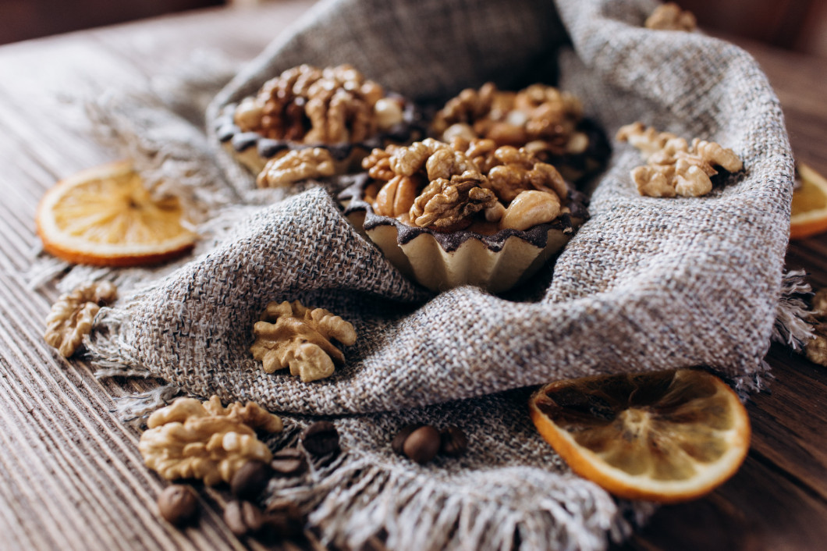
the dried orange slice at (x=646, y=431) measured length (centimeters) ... 5
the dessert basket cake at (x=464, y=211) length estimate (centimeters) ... 7
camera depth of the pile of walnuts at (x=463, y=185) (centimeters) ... 22
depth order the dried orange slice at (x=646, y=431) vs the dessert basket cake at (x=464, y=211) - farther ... dessert basket cake
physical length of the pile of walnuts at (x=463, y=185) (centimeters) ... 6
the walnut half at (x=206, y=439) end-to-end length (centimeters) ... 4
